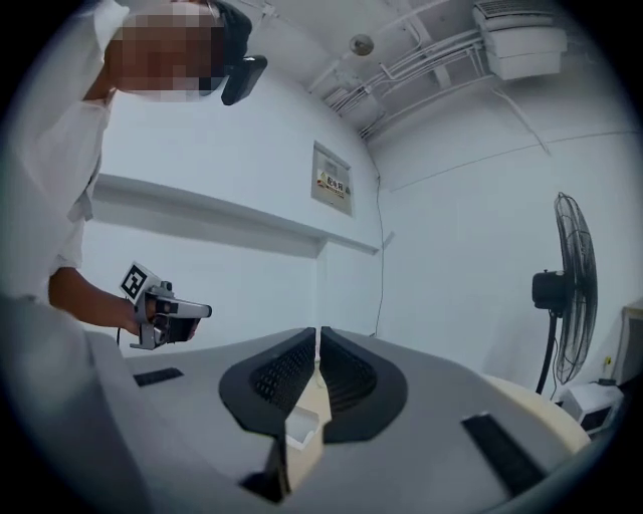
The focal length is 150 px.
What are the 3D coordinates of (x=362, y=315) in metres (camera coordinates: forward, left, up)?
(1.145, -0.317, -0.490)

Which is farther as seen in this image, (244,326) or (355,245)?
(355,245)

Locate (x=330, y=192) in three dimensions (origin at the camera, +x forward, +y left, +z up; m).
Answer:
(1.098, -0.058, 0.467)

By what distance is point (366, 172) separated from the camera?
1496 millimetres

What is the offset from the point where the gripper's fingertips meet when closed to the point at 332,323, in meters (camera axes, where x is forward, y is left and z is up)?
(0.825, -0.069, -0.396)

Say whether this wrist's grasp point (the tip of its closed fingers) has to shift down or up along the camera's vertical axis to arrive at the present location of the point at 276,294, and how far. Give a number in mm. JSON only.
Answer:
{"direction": "down", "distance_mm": 176}

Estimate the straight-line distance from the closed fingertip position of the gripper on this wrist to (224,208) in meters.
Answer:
0.764

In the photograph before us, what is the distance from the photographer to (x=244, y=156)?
2.121 ft

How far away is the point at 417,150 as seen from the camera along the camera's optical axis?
123.8 centimetres

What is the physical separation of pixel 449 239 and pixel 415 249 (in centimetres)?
29.7

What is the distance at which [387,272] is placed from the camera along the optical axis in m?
1.375

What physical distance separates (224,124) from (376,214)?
140.5cm

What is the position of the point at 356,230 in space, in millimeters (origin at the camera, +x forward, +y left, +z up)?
(1172, -265, 187)

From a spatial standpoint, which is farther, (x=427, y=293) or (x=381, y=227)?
(x=381, y=227)

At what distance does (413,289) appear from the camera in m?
1.177

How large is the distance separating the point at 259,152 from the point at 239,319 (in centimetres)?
88.7

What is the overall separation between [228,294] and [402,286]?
1310mm

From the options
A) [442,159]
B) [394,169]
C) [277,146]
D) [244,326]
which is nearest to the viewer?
[244,326]

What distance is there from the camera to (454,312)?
0.901 m

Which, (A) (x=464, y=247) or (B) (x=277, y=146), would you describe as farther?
(A) (x=464, y=247)

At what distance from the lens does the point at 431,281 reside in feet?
3.533

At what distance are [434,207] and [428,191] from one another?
0.559 feet

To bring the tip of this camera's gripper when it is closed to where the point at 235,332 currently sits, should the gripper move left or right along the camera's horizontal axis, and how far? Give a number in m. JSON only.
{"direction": "left", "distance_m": 0.420}

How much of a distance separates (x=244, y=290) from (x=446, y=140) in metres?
2.052

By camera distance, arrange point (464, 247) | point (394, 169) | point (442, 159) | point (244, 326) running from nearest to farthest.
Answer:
point (244, 326)
point (464, 247)
point (442, 159)
point (394, 169)

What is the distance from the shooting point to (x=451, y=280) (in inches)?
37.84

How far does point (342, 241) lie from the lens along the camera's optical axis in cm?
111.0
